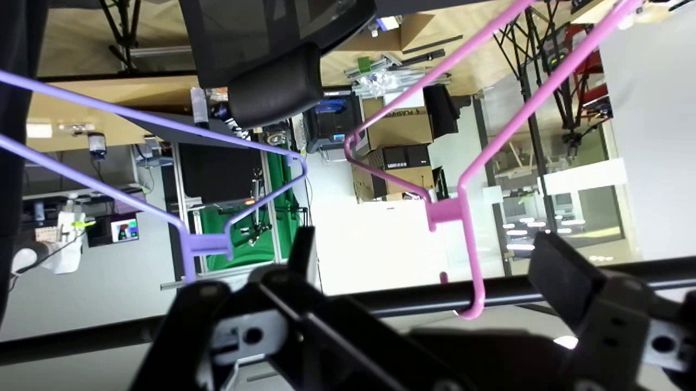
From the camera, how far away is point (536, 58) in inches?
125.23

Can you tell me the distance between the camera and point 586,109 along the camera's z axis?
2.981m

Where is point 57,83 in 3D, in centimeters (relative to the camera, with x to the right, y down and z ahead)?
(-100.3, -39.2, 137.2)

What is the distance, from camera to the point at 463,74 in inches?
161.06

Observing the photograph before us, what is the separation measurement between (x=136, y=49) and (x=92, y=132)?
41.84 inches

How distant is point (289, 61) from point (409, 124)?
322.8 cm

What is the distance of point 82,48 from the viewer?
2.638 metres

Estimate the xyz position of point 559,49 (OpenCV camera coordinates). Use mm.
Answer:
(1729, -1232, 3300)

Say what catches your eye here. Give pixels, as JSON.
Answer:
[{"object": "pink hanger", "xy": [447, 210]}, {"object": "lilac hanger", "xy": [210, 244]}, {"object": "black pole", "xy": [514, 290]}]

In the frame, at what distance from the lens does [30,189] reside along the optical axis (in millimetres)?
3742

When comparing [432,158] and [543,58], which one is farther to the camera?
[432,158]

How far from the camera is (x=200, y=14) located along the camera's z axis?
1021 mm

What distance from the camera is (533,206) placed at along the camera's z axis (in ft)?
14.594

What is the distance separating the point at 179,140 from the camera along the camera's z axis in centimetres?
216.3

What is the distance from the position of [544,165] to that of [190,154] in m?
3.361

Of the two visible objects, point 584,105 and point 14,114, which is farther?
point 584,105

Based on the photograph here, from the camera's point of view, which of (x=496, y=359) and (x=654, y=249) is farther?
(x=654, y=249)

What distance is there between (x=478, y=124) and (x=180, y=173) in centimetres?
354.5
